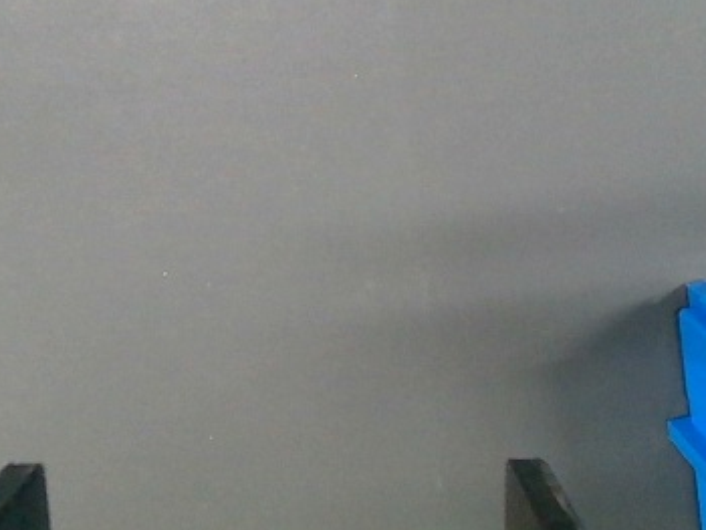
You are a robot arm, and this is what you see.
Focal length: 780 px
**Which is nearer to us in this shot, the spot at pixel (531, 49) or the spot at pixel (462, 416)?**
the spot at pixel (531, 49)

**distance camera the spot at pixel (19, 480)
No need to be exact.**
6 in

**How far does the camera sit from the spot at pixel (698, 430)? No need to be exact.**
25 in

**Depth reading at the spot at pixel (583, 327)? No need to be exact.**
25 in

**How far off is the spot at pixel (249, 262) from whoever took this picture? No need to be exact.**
24 in

**How far into the scene is the spot at pixel (678, 184), counting from the camera? No need to be exact.**
23 in

**How far would I have to move to get from the spot at pixel (19, 480) to the spot at pixel (249, 262) in a straight line? No need to be exact.**
18 in

